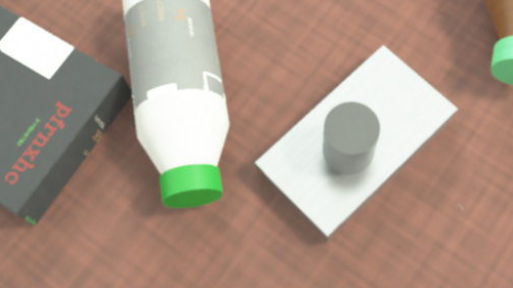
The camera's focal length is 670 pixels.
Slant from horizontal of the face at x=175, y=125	24°
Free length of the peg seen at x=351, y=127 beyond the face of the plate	32 millimetres
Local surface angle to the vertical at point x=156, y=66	74°
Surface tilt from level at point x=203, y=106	35°
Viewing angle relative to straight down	20°
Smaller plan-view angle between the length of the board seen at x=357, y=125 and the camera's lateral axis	43°
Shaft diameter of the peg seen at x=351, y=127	27 millimetres
